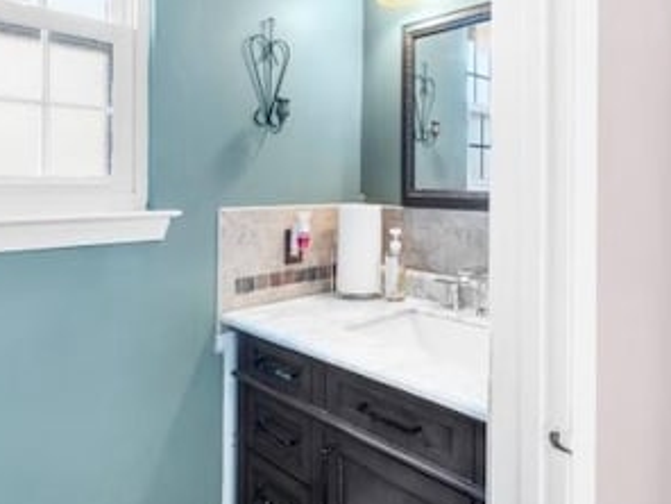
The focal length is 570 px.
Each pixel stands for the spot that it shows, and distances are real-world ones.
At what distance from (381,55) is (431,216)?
644 mm

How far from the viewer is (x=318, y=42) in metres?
1.99

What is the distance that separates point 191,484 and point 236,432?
0.60ft

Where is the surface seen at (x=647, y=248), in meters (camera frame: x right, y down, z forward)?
(0.62, -0.01, 1.07)

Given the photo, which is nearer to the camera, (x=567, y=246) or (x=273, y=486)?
(x=567, y=246)

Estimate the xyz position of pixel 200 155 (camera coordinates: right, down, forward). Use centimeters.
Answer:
(-39, -30, 176)

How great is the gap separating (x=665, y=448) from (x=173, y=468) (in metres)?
1.33

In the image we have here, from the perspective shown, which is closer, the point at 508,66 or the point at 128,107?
the point at 508,66

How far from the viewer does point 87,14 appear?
1.57 metres

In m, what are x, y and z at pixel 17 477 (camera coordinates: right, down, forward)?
(-0.74, 0.52, 1.56)

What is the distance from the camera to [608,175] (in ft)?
3.05

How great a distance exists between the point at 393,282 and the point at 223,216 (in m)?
0.60

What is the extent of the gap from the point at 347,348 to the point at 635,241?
73 centimetres

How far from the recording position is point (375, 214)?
6.40ft

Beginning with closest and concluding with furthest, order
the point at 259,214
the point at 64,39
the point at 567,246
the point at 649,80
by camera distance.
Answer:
the point at 567,246, the point at 649,80, the point at 64,39, the point at 259,214

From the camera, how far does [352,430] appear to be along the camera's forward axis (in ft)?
4.63

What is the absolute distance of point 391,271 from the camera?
1.96 metres

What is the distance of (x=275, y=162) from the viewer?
194 centimetres

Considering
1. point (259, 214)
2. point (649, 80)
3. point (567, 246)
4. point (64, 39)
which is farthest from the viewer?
point (259, 214)

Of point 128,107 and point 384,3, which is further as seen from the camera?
point 384,3

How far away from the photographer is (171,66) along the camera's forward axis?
5.49 feet

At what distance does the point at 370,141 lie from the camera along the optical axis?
7.06 ft

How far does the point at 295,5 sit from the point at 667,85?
1.26 metres
